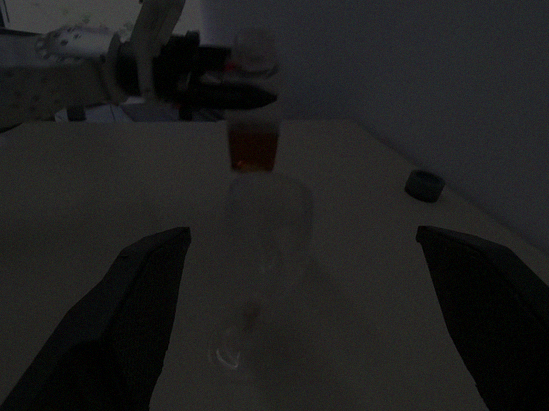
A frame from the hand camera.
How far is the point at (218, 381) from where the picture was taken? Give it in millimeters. Roughly 302 mm.
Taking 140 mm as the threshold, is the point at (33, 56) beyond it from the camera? Yes.
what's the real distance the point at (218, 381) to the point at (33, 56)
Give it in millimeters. Roughly 336 mm.
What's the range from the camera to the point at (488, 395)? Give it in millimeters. Roughly 71 mm.
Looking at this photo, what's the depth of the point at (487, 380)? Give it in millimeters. Roughly 71 mm.
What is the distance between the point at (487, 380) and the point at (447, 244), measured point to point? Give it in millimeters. Roughly 32 mm.
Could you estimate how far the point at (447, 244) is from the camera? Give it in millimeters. Roughly 88 mm.
